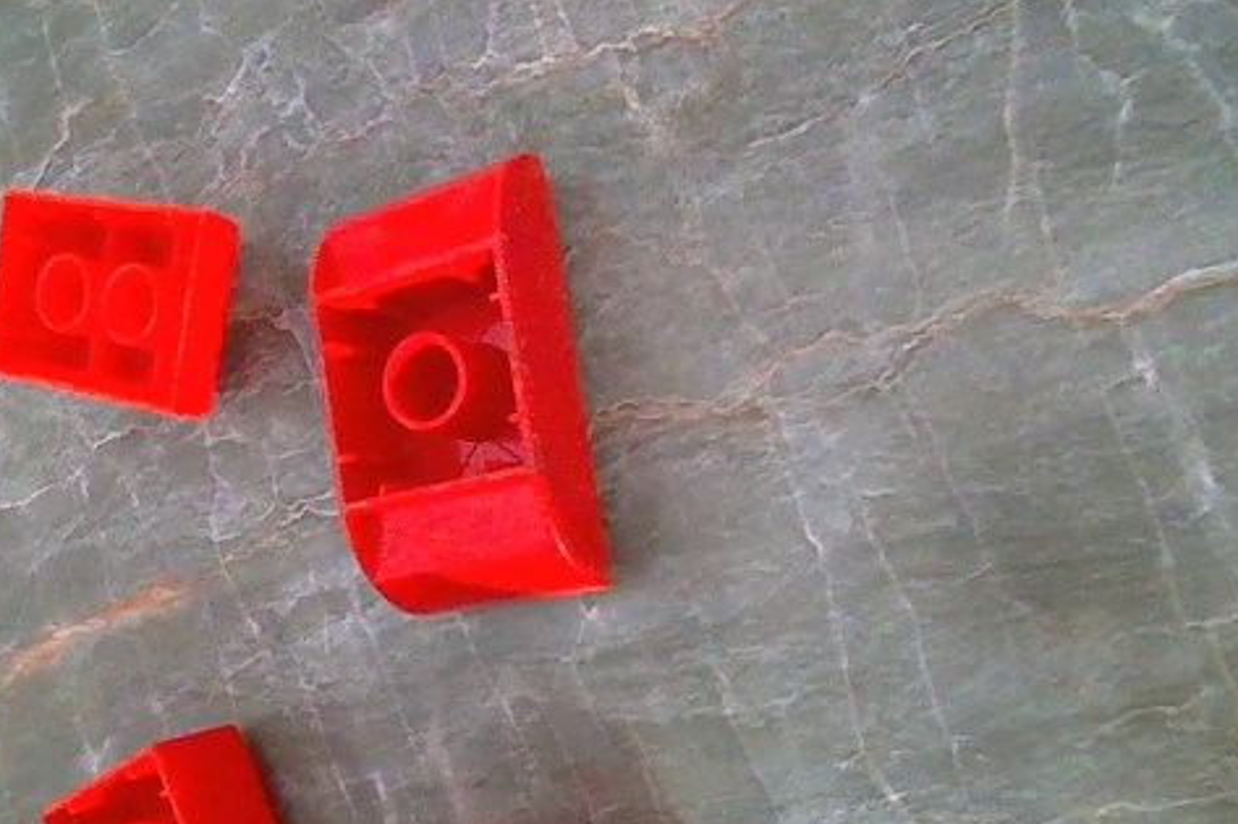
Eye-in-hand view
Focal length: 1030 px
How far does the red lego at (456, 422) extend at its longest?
~57 mm
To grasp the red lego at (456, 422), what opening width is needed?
~35 mm
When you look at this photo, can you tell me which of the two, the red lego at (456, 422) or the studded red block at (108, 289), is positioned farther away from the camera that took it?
the studded red block
